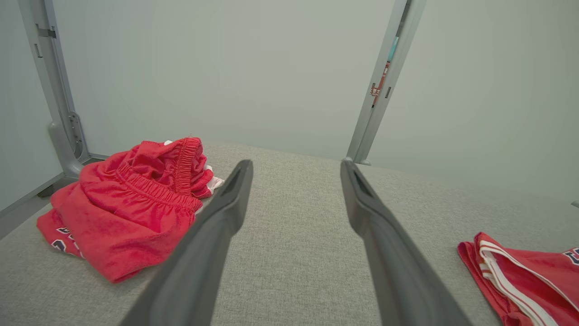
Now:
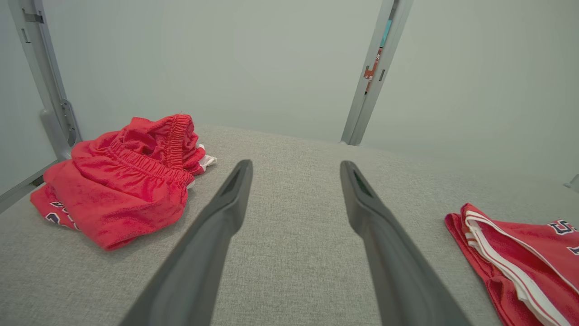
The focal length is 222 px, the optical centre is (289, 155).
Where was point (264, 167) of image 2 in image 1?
[272, 190]
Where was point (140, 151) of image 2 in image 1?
[149, 176]
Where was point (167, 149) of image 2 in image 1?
[175, 173]
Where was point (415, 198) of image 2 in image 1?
[427, 224]
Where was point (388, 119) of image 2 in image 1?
[394, 135]
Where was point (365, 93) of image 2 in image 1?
[372, 106]
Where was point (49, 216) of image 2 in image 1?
[55, 243]
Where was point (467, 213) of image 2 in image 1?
[482, 243]
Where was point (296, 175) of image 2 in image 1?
[304, 198]
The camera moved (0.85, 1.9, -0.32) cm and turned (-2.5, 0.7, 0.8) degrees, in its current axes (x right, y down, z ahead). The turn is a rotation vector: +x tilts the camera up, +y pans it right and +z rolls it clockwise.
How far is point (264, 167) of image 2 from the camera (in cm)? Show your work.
Match in image 1: (272, 190)
Lens distortion: small
Without the rotation = (272, 190) rotated by (2.5, -0.7, -0.8) degrees = (270, 180)
Parallax in y = 180 - 167 = 13 px
Pixels from centre = 180 - 155 = 25 px
Depth = (focal length * move down - pixels from centre * move ahead) / parallax = (222 * 1.9 - 25 * (-0.32)) / 13 = (421.8 - (-8)) / 13 = 429.8 / 13 = 33.1 cm
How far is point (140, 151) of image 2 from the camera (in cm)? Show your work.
Match in image 1: (149, 176)
Lens distortion: small
Without the rotation = (149, 176) rotated by (2.5, -0.7, -0.8) degrees = (146, 168)
Parallax in y = 168 - 151 = 17 px
Pixels from centre = 168 - 155 = 13 px
Depth = (focal length * move down - pixels from centre * move ahead) / parallax = (222 * 1.9 - 13 * (-0.32)) / 17 = (421.8 - (-4.16)) / 17 = 425.96 / 17 = 25.1 cm
